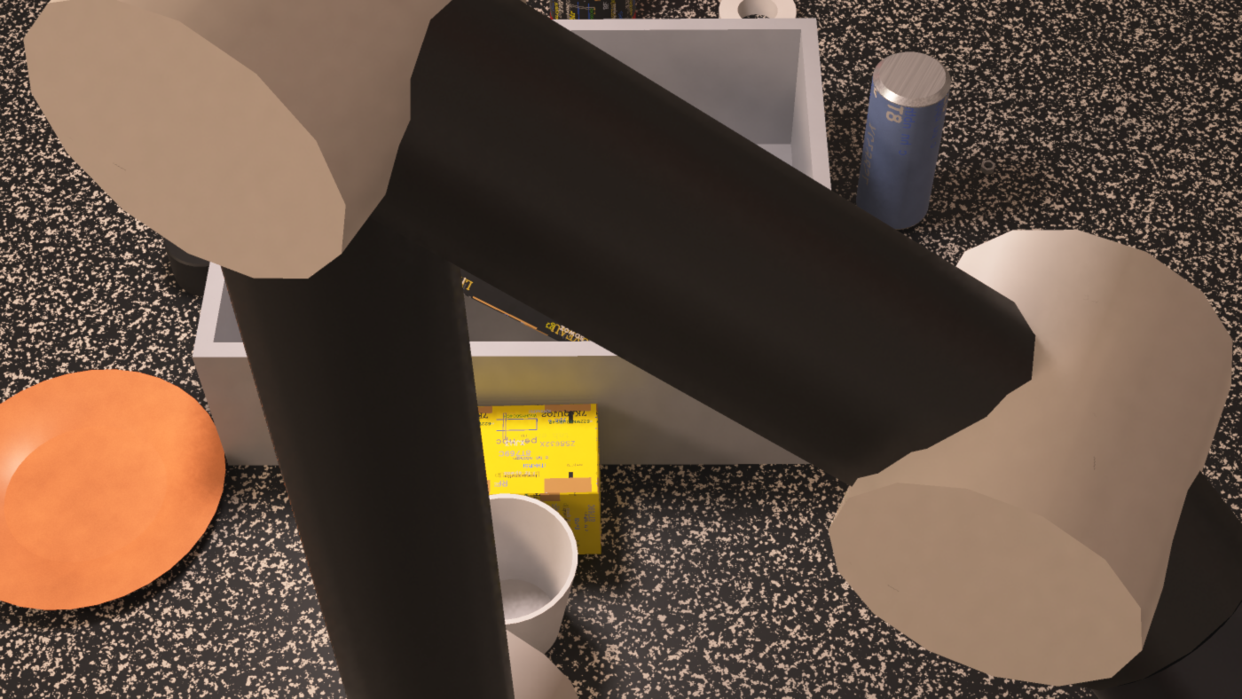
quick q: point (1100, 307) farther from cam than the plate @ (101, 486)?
no
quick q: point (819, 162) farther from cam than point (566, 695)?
yes
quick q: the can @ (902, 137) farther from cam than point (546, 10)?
no
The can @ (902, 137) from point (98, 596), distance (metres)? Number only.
0.611
